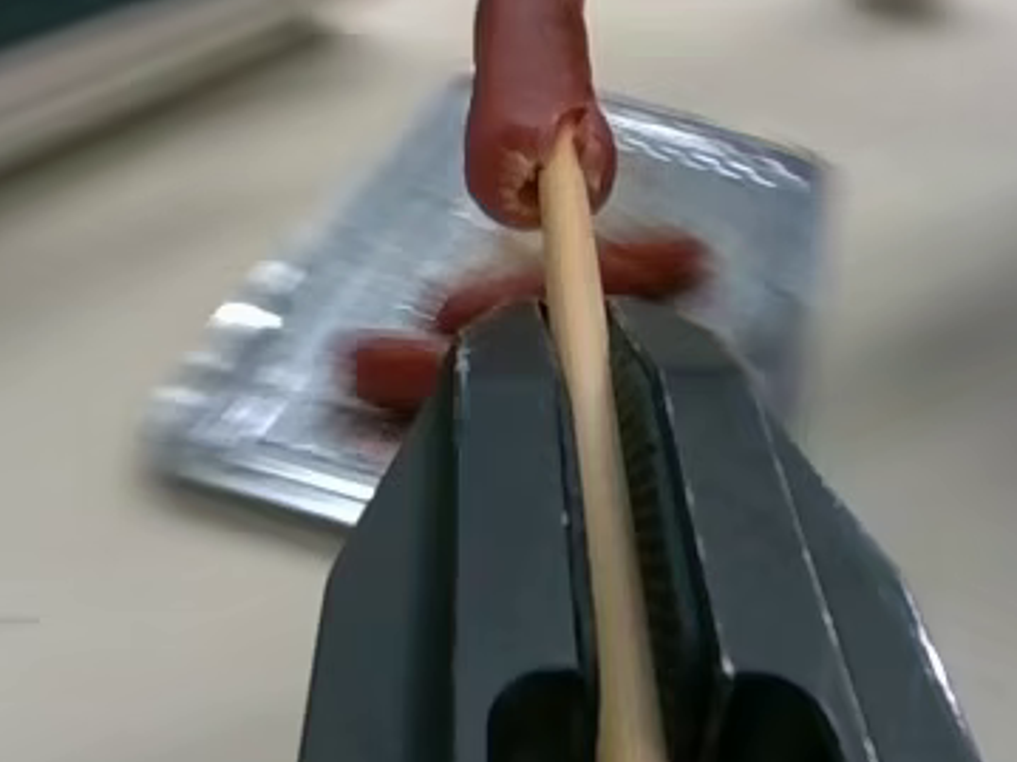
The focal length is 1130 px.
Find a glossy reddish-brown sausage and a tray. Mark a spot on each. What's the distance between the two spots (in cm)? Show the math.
Glossy reddish-brown sausage: at (395, 366), depth ≈ 25.8 cm
Tray: at (256, 417), depth ≈ 25.8 cm
Difference across the image ≈ 3.4 cm
Depth difference = 25.8 - 25.8 = 0.0 cm
Distance = √(difference across the image² + depth difference²) = √(3.4² + 0.0²) = 3.4 cm
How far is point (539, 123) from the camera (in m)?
0.132
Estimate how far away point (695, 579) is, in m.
0.064
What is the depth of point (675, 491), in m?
0.070
